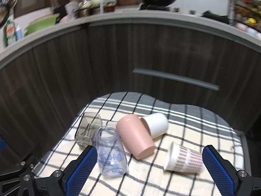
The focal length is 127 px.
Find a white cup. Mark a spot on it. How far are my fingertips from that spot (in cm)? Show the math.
Where the fingertips would meet: at (150, 145), depth ≈ 12.9 cm
White cup: at (156, 124), depth ≈ 34.0 cm
Forward = object depth - fingertip depth = 34.0 - 12.9 = 21.1 cm
Right of the fingertips ≈ 1.7 cm
Down from the fingertips ≈ 0.2 cm
Distance = √(forward² + right² + down²) = √(21.1² + 1.7² + 0.2²) = 21.2 cm
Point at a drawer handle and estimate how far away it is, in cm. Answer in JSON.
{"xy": [175, 78], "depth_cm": 78.4}
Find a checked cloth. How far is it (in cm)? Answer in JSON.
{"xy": [148, 195], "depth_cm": 24.7}
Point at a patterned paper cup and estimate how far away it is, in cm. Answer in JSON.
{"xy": [183, 160], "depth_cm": 26.0}
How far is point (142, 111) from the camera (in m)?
0.455
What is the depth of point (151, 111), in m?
0.455
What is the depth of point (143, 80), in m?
0.871
